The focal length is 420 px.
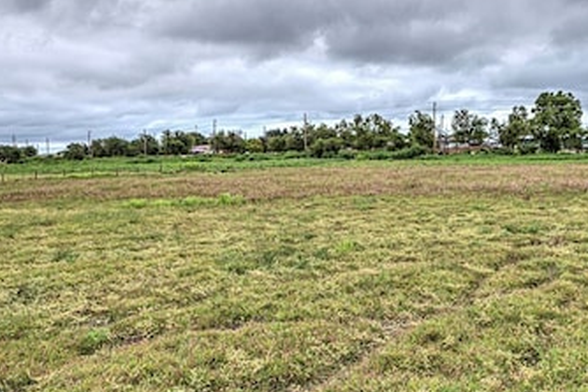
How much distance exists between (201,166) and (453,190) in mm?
40827

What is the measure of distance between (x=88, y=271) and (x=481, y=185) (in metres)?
21.4

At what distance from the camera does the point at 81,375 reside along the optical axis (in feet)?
19.8

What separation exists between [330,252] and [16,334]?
6.27 m

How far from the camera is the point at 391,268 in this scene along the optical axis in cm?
932

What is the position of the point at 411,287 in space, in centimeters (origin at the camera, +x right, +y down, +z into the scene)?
(231, 173, 809)

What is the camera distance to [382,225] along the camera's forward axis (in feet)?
46.9

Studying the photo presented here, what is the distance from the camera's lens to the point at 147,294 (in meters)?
9.00

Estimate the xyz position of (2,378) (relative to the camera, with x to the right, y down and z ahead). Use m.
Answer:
(-3.50, 2.21, 6.16)

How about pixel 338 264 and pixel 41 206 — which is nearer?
pixel 338 264

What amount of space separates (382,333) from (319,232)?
734cm

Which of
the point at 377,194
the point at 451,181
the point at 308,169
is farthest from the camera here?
the point at 308,169

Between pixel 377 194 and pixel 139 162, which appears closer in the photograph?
pixel 377 194

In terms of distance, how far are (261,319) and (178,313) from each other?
1478 millimetres

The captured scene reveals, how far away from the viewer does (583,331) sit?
5.73 m

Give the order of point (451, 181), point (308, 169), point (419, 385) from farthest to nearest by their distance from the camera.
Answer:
point (308, 169) > point (451, 181) > point (419, 385)

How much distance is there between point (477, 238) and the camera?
1158 centimetres

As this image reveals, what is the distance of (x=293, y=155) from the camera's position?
77.0m

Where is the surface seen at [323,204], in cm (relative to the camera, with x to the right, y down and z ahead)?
(158, 36, 2034)

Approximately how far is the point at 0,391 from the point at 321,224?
10410 mm

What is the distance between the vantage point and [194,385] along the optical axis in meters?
5.48

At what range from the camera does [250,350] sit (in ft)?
20.4

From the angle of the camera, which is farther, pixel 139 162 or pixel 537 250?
pixel 139 162
